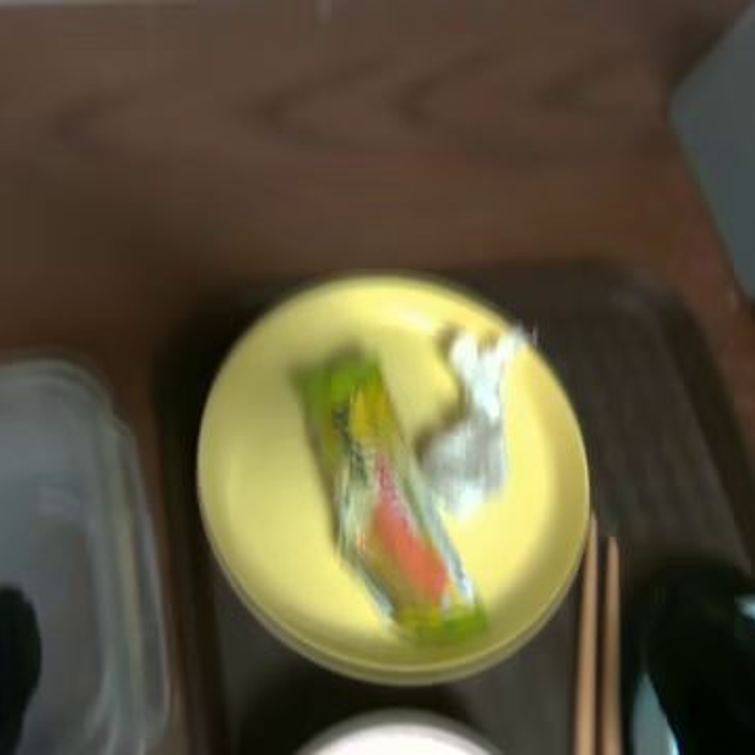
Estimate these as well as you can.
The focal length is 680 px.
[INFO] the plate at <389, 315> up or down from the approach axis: Down.
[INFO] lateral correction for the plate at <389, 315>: 2.6 cm to the right.
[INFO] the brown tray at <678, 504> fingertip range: 31.8 cm.
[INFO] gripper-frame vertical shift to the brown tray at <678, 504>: 14.4 cm down.
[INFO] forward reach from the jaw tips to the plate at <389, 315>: 25.4 cm.
